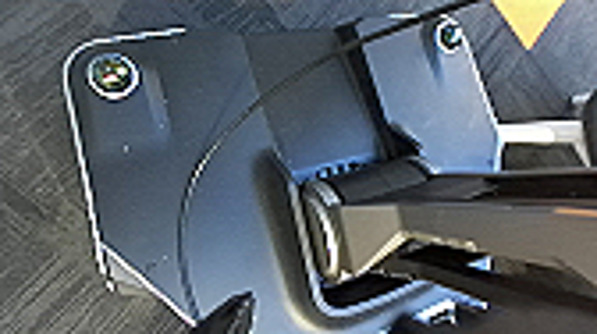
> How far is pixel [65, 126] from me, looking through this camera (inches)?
24.1 inches.
